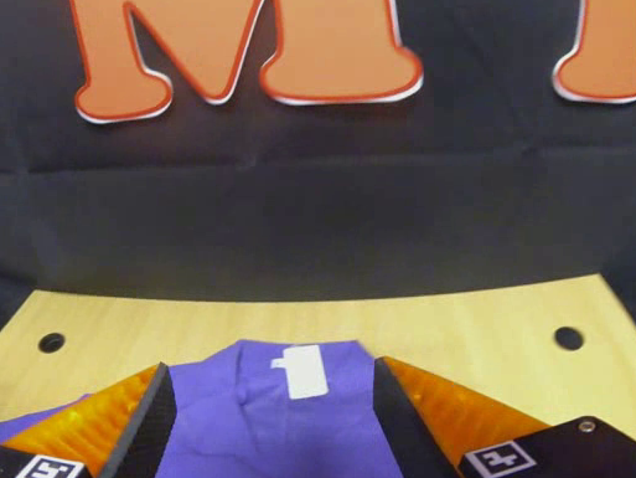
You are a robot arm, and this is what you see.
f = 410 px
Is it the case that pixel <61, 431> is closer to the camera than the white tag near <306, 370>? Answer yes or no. yes
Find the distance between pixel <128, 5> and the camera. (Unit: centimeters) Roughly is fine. It's 27 centimeters away.
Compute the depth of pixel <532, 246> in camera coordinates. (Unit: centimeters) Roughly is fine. Roughly 53 centimeters.
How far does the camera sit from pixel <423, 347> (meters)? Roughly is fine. Maybe 0.54 meters.
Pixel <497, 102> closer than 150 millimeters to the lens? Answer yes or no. no
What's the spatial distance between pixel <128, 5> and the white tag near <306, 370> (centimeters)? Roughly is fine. About 52 centimeters, straight-line.
